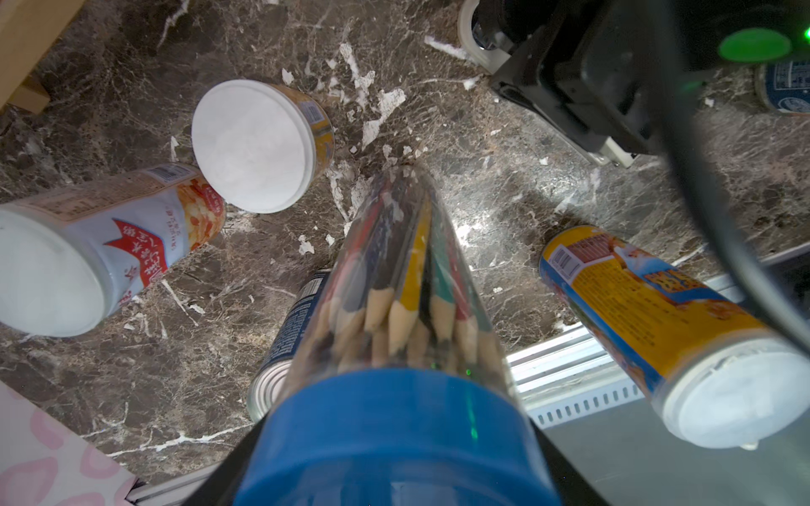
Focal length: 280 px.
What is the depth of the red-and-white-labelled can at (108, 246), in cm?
15.2
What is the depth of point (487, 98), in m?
0.211
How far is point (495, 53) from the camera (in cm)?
19.4
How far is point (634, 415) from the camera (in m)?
0.349
